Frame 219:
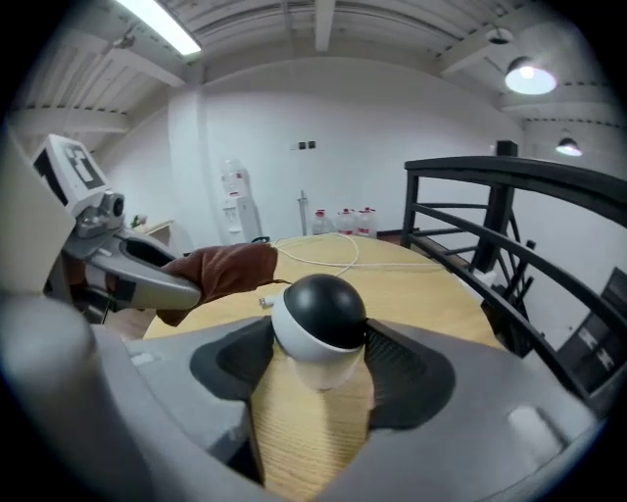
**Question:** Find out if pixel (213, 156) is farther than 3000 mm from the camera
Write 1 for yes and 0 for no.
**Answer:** 0

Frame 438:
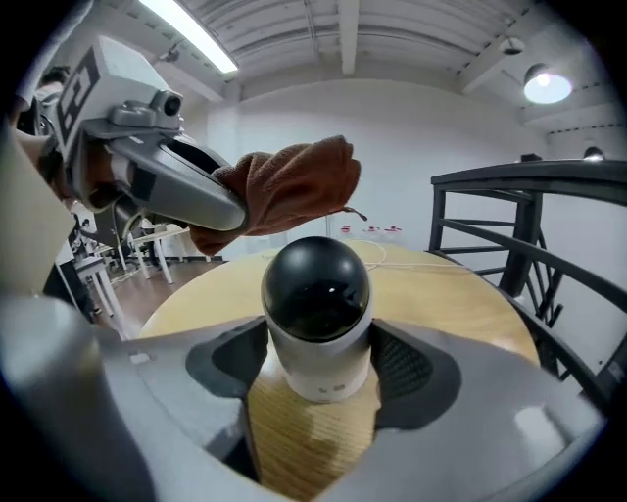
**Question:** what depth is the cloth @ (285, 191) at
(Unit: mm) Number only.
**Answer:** 88

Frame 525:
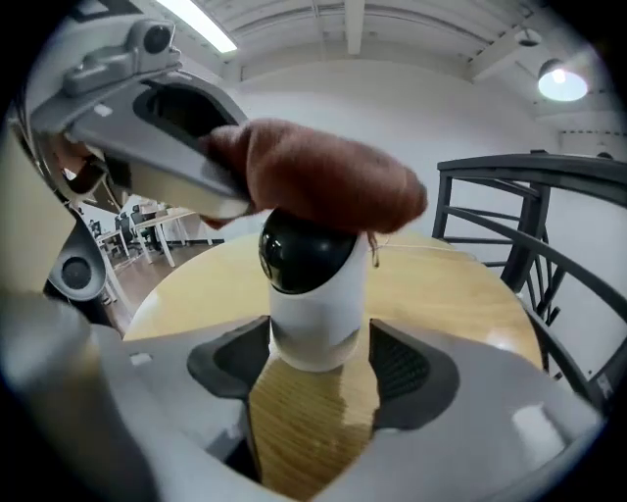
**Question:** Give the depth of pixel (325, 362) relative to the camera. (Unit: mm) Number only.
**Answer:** 87

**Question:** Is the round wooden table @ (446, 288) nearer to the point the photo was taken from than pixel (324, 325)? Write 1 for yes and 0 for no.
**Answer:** 0

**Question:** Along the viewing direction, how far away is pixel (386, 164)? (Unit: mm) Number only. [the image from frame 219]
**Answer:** 1642

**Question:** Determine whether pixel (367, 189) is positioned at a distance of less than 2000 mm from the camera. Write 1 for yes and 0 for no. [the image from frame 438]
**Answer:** 1

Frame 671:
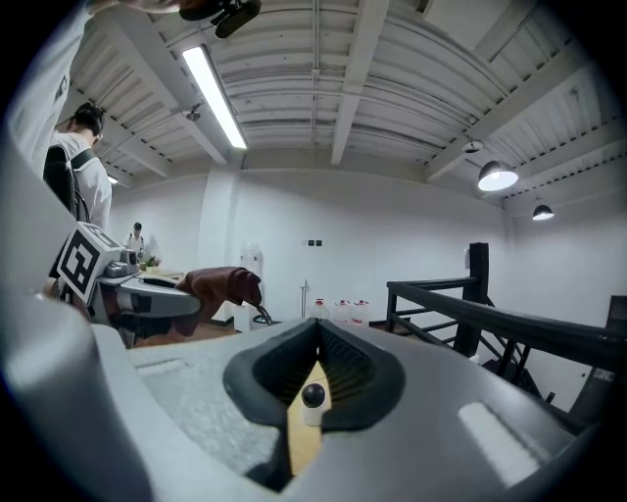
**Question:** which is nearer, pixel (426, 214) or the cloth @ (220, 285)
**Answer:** cloth @ (220, 285)

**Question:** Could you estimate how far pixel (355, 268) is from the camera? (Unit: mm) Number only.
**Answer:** 2140

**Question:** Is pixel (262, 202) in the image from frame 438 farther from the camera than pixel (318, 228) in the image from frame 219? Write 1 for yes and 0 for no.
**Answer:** 0

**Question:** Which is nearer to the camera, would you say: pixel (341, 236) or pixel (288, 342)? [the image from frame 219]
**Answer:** pixel (288, 342)

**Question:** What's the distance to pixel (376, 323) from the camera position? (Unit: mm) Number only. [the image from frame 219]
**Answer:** 82

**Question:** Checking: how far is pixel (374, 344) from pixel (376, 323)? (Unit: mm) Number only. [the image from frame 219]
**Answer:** 13

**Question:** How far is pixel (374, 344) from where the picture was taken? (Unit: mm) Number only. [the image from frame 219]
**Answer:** 75

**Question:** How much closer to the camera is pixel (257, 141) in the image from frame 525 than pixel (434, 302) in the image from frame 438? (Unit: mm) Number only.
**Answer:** 100

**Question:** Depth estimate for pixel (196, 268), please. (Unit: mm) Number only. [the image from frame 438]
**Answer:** 2089

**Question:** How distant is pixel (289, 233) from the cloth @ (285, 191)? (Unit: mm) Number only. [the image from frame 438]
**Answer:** 1981

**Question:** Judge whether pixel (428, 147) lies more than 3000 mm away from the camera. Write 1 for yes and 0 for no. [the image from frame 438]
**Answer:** 0

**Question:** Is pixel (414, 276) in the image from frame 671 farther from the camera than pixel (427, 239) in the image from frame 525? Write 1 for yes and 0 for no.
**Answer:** 1

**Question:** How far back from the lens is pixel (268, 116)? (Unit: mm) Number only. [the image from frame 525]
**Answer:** 1474

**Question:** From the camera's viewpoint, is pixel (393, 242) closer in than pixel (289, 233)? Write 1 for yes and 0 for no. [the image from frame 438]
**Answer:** 1

